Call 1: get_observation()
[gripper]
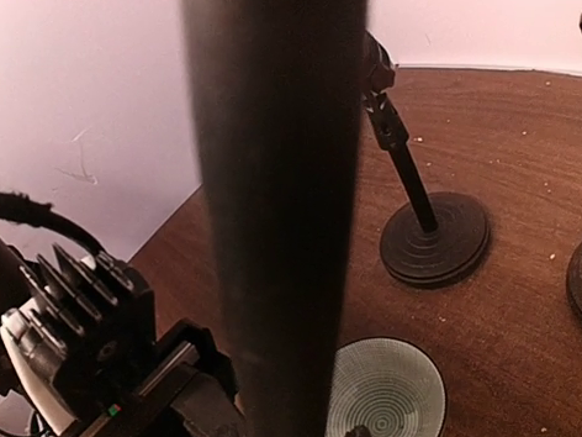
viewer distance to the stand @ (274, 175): 3 cm
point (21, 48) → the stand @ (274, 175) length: 73 cm
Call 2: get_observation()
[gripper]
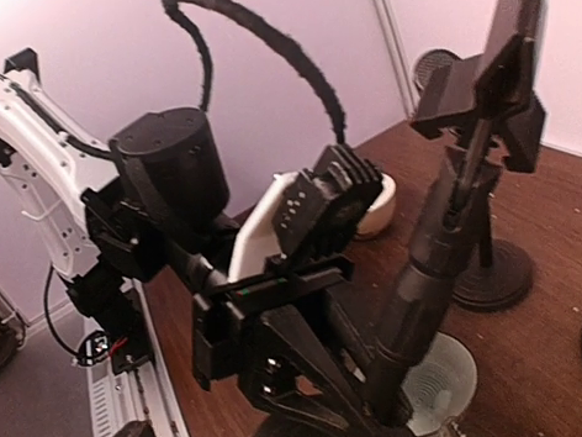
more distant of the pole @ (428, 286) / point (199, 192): point (199, 192)
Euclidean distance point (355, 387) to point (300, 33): 78 cm
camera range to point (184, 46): 72 cm
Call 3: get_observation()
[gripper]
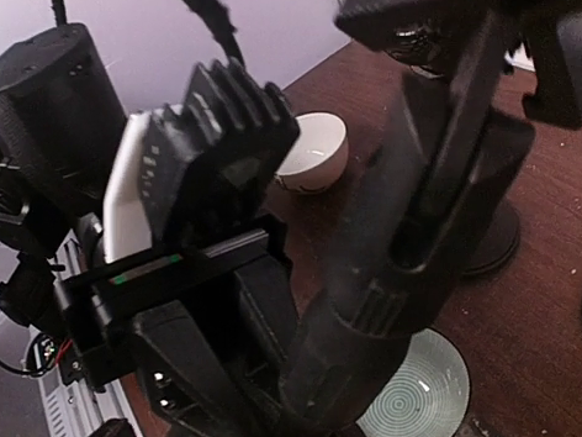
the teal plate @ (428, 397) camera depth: 28 cm
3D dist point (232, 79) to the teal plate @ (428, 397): 28 cm
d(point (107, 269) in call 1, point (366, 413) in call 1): 26 cm
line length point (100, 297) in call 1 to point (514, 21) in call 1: 62 cm
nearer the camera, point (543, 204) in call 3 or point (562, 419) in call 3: point (562, 419) in call 3
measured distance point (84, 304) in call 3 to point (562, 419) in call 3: 33 cm
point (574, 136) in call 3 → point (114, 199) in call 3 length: 51 cm
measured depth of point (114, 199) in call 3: 13 cm
